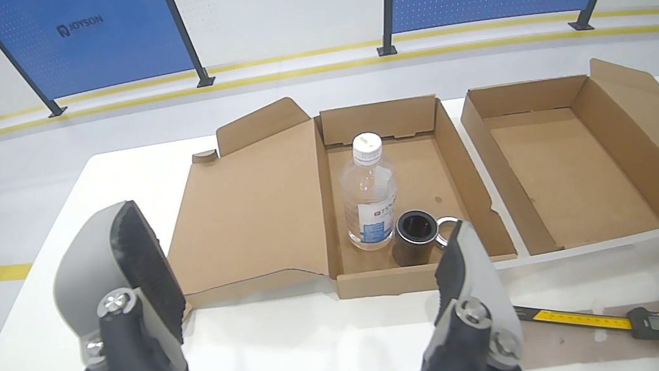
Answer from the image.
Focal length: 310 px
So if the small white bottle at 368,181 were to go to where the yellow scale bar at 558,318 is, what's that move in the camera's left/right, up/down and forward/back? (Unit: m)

0.225 meters to the right / 0.157 meters down / 0.001 meters forward

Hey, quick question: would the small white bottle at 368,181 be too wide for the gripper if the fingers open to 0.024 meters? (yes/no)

Yes

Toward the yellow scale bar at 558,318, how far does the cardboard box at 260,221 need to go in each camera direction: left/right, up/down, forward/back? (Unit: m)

0.360 meters to the right / 0.107 meters down / 0.120 meters back

